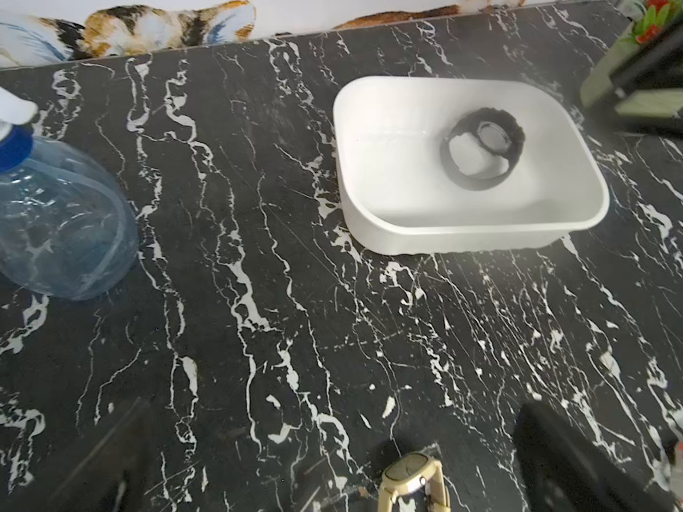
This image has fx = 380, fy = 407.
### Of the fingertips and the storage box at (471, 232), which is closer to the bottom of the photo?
The fingertips are nearer the bottom of the photo than the storage box at (471, 232).

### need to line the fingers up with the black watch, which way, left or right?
Looks like right.

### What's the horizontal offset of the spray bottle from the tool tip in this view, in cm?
Maybe 17.0 centimetres to the left.

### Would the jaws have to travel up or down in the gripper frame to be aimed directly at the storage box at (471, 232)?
It's down.

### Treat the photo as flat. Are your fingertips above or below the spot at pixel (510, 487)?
In the photo, the fingertips are above the spot at pixel (510, 487).

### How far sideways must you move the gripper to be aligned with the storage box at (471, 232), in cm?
10.7 centimetres to the right.

